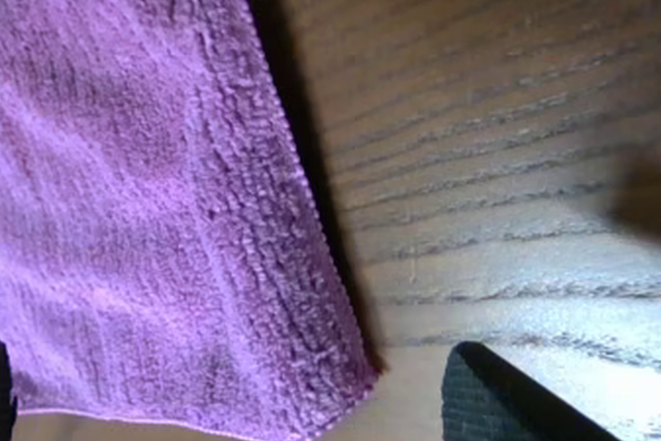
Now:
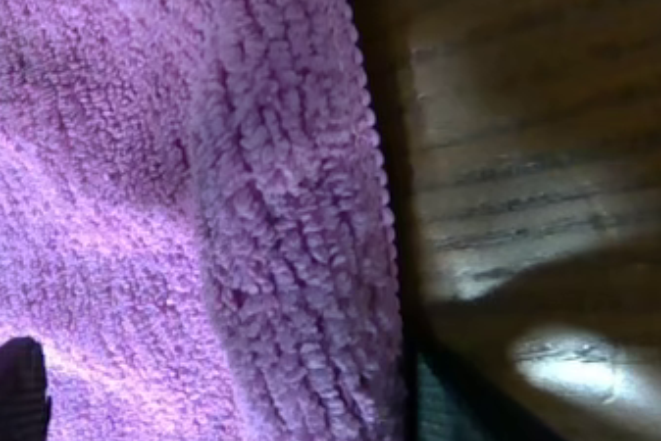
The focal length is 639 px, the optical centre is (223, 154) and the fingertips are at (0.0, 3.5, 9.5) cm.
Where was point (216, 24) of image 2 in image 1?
[193, 64]
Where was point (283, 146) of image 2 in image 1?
[227, 127]
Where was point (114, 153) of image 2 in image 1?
[147, 147]
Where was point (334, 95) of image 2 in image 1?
[255, 99]
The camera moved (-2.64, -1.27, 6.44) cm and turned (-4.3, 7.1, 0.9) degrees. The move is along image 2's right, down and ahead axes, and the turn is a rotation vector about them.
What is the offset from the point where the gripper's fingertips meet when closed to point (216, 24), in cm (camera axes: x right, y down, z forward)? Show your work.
Same point in image 1: (193, 64)
Lens distortion: small
Without the rotation = (193, 64) rotated by (4.3, -7.1, -0.9) degrees = (110, 14)
Disparity in x = 110 − 216 = -106 px
Pixels from centre = 110 − 223 = -113 px
Depth = (focal length × move right − pixels from centre × move ahead) ÷ disparity = (639 × (-2.64) − (-113) × 6.44) ÷ (-106) = (-1686.96 − (-727.72)) ÷ (-106) = -959.24 ÷ (-106) = 9.0 cm
Right of the camera = (x − centre x) × depth ÷ focal length = (216 − 223) × 9.0 ÷ 639 = -0.1 cm
Down from the camera = (y − centre y) × depth ÷ focal length = (24 − 154) × 9.0 ÷ 639 = -1.8 cm
From the fingertips = (right, down, depth) − fingertips = (-0.1, -1.8, 9.0) − (0.0, 3.5, 9.5) = (-0.1, -5.3, -0.5) cm
Between the fingers? no
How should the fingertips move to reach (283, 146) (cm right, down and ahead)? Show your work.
Same point in image 1: (227, 127)
Lens distortion: small
Without the rotation = (227, 127) rotated by (4.3, -7.1, -0.9) degrees = (146, 79)
Disparity in x = 146 − 283 = -137 px
Pixels from centre = 146 − 223 = -77 px
Depth = (focal length × move right − pixels from centre × move ahead) ÷ disparity = (639 × (-2.64) − (-77) × 6.44) ÷ (-137) = (-1686.96 − (-495.88)) ÷ (-137) = -1191.08 ÷ (-137) = 8.7 cm
Right of the camera = (x − centre x) × depth ÷ focal length = (283 − 223) × 8.7 ÷ 639 = 0.8 cm
Down from the camera = (y − centre y) × depth ÷ focal length = (146 − 154) × 8.7 ÷ 639 = -0.1 cm
From the fingertips = (right, down, depth) − fingertips = (0.8, -0.1, 8.7) − (0.0, 3.5, 9.5) = (0.8, -3.6, -0.8) cm
Between the fingers? no
